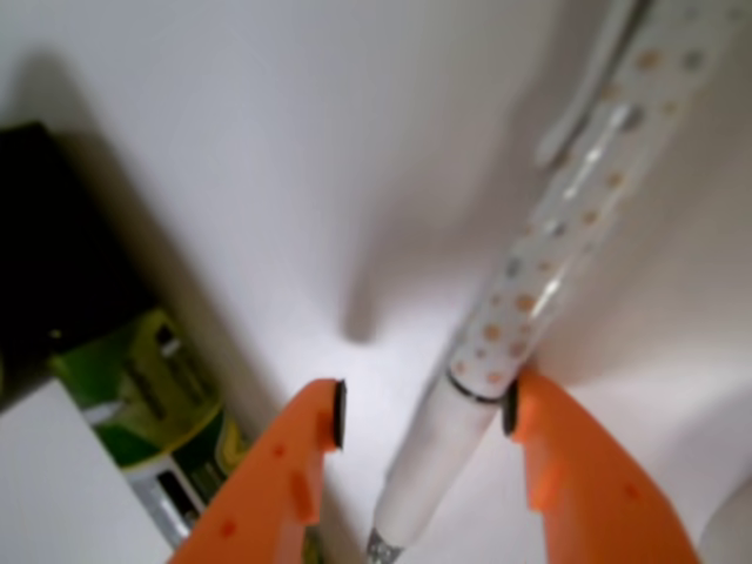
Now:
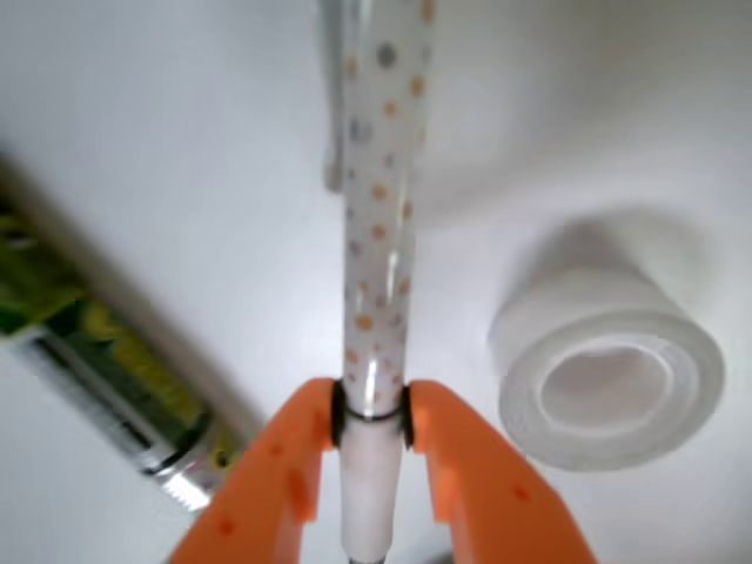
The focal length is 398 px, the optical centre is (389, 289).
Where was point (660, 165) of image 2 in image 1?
out of view
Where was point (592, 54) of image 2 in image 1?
out of view
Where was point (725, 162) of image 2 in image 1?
out of view
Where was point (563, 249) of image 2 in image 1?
out of view
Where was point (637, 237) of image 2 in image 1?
out of view
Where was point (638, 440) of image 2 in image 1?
out of view
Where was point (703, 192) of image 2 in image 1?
out of view
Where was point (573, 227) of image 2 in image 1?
out of view
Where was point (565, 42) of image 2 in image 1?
out of view
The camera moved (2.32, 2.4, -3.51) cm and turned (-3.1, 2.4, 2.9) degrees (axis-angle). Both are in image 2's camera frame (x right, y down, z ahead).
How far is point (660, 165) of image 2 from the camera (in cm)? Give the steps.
Same point in image 1: out of view, so can't triangulate
Estimated depth ~ 8.1 cm
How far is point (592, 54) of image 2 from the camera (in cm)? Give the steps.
Same point in image 1: out of view, so can't triangulate
Estimated depth ~ 7.2 cm
